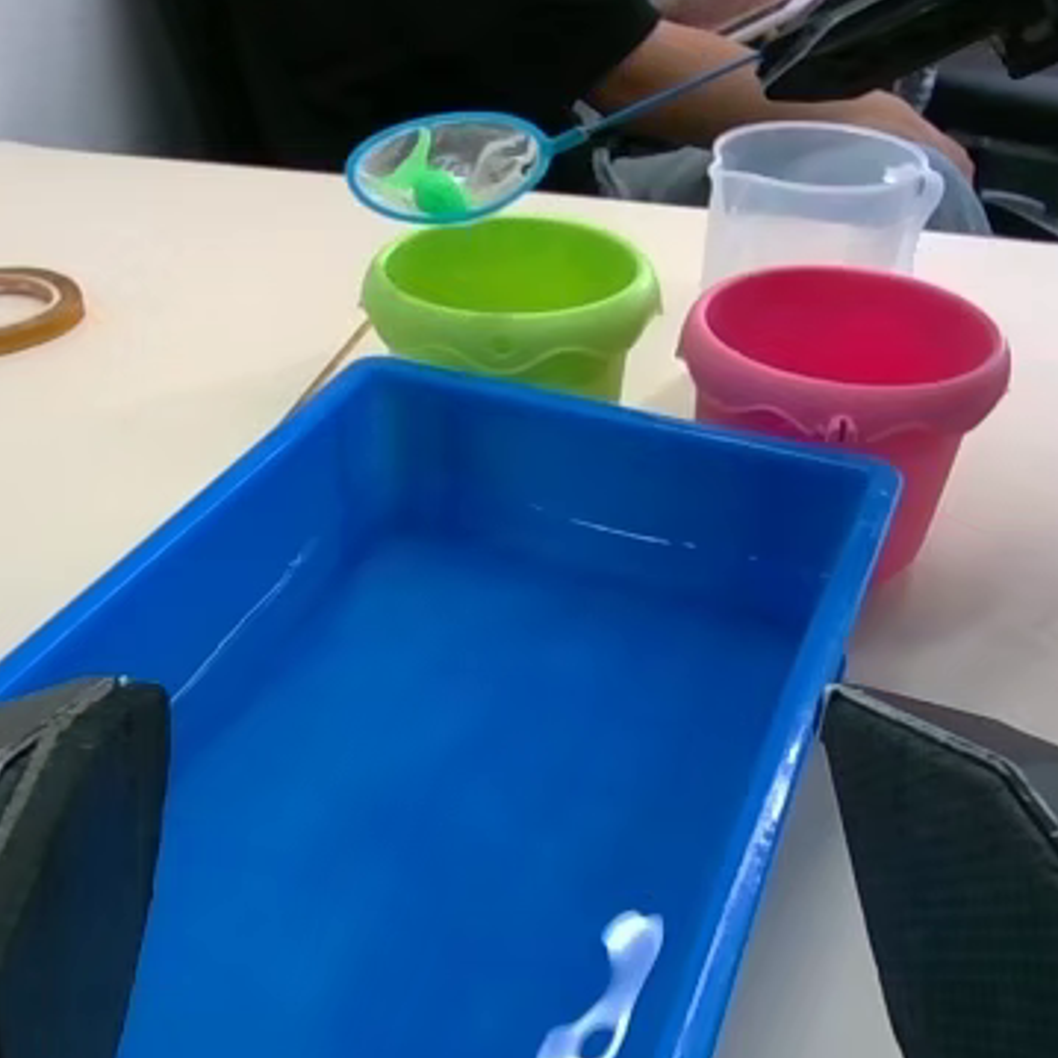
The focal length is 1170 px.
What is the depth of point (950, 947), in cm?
7.6
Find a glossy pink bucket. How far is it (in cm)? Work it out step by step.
Position in the image: (873, 361)
Edge pixels: (742, 277), (950, 465)
Size in the image = √((950 - 742)² + (465 - 277)²) = 280 px
True size ≈ 9.6 cm
Distance = focal length × true size / size in the image = 1170 × 9.6 / 280 = 40.1 cm
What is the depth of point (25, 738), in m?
0.076
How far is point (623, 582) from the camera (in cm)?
38.5
